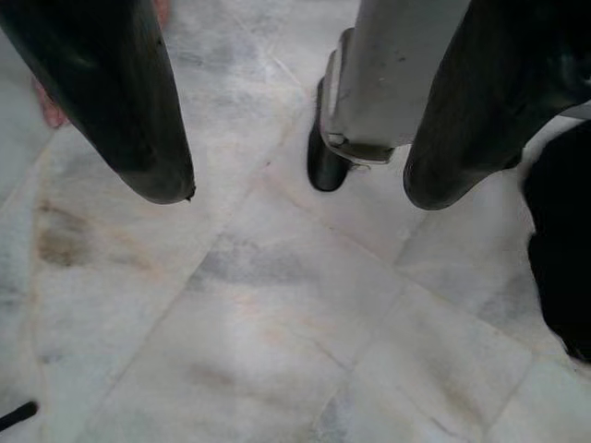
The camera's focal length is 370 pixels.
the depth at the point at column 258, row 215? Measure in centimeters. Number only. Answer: 61.8
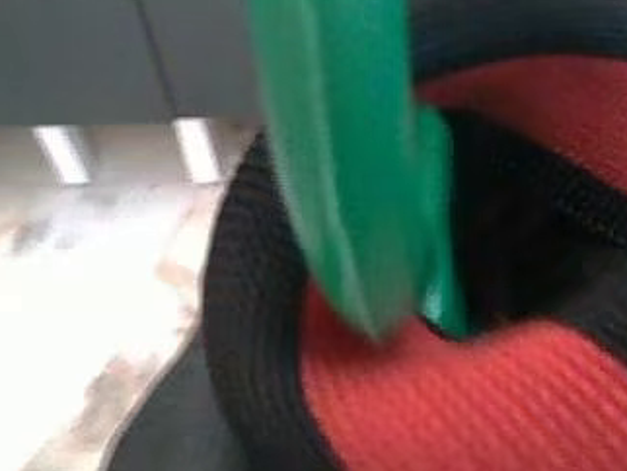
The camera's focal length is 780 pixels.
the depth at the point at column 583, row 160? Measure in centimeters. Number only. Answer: 6.5
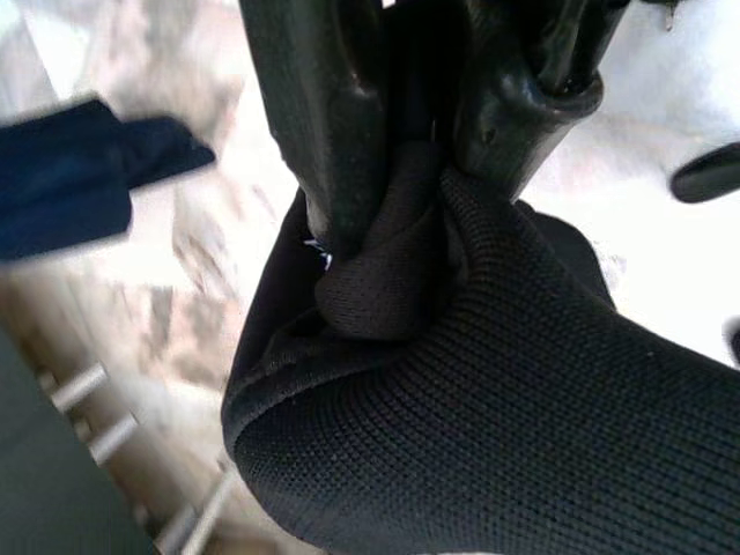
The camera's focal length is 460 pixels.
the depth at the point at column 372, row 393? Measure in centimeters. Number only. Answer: 6.1
